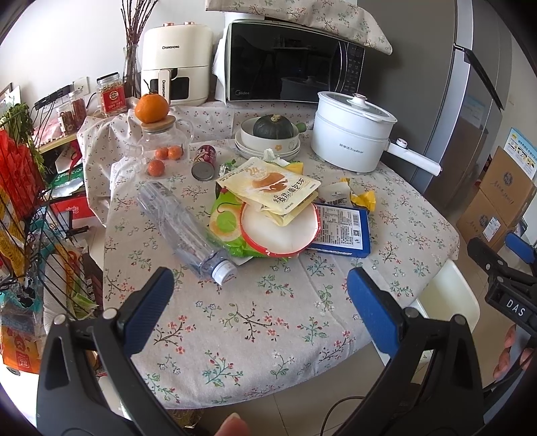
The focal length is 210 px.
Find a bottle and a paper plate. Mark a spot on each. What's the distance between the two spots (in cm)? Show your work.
Bottle: at (183, 224), depth: about 27.6 cm
Paper plate: at (279, 231), depth: about 28.6 cm
Gap in the image plane: about 13.4 cm
Depth gap = 28.6 - 27.6 = 1.0 cm
Straight-line distance = sqrt(gap in the image plane^2 + depth gap^2) = sqrt(13.4^2 + 1.0^2) = 13.4 cm
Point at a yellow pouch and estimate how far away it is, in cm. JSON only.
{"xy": [269, 186], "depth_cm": 30.4}
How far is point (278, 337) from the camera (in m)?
0.22
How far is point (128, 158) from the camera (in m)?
0.48
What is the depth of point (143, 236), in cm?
31.9
